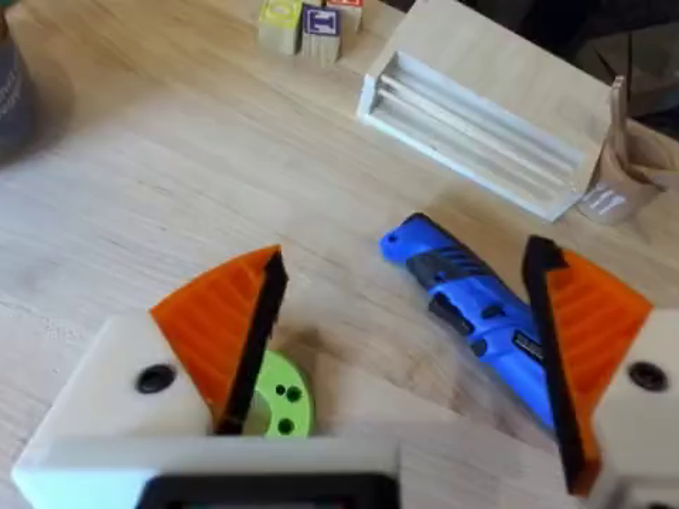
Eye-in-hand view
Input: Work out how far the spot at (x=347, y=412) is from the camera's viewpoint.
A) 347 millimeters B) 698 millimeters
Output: A) 347 millimeters
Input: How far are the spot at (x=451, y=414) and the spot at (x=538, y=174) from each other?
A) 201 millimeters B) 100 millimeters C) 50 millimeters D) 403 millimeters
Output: A) 201 millimeters
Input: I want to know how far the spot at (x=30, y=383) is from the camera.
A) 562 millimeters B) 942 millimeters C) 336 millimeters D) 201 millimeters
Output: C) 336 millimeters
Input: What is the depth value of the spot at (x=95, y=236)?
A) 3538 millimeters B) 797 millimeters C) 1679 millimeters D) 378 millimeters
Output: D) 378 millimeters
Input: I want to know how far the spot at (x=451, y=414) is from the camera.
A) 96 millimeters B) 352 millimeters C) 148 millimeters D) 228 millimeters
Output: B) 352 millimeters
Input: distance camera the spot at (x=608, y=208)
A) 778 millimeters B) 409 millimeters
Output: B) 409 millimeters
